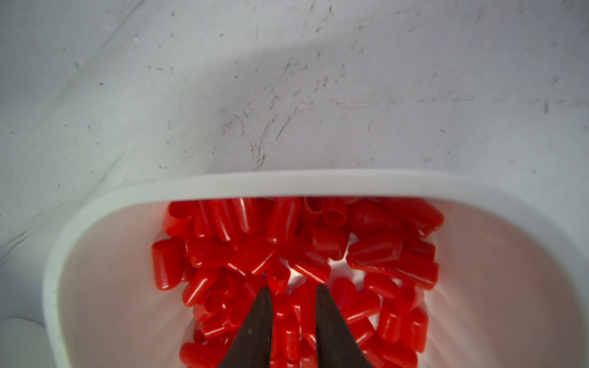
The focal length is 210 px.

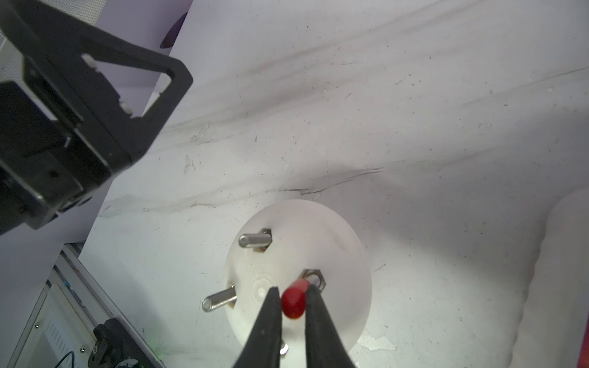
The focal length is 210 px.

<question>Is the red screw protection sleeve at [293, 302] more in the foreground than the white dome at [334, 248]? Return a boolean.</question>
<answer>True</answer>
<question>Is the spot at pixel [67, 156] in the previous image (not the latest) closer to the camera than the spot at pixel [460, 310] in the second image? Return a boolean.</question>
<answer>True</answer>
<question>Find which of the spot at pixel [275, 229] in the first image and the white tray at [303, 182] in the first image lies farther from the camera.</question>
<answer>spot at pixel [275, 229] in the first image</answer>
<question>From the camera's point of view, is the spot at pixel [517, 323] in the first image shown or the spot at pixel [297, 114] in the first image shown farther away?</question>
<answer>spot at pixel [297, 114] in the first image shown</answer>
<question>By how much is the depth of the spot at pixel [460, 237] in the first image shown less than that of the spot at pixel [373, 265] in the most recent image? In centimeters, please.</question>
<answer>12.6</answer>
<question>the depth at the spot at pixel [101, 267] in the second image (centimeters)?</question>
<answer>36.5</answer>
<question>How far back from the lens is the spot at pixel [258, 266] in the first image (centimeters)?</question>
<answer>11.2</answer>
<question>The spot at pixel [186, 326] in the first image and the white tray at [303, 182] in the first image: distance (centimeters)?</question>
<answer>13.4</answer>
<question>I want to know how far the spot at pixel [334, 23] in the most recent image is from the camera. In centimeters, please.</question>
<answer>29.2</answer>
